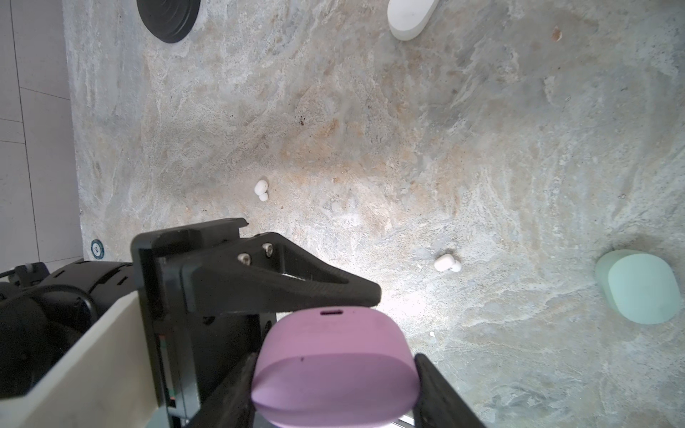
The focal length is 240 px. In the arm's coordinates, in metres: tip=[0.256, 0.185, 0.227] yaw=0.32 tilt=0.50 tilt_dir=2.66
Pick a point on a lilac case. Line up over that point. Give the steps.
Lilac case: pixel (334, 356)
Going straight down, the gripper lands at: (333, 364)
Gap right in the image ~ 0.007 m
Gap up in the image ~ 0.015 m
Image right, in the arm's axes = (cos(yaw), sin(yaw)) = (cos(0.32), sin(0.32)) = (0.949, 0.315)
Image up, in the arm's axes = (-sin(yaw), cos(yaw)) = (-0.315, 0.949)
Move = gap right * image right + gap up * image up = 0.007 * (0.949, 0.315) + 0.015 * (-0.315, 0.949) = (0.002, 0.016) m
Target = tip + move = (0.256, 0.185) + (0.002, 0.016) = (0.258, 0.201) m
Distance to move = sqrt(0.002**2 + 0.016**2) = 0.016 m
Lined up before moving (within 0.02 m)? 0.016 < 0.02, so yes
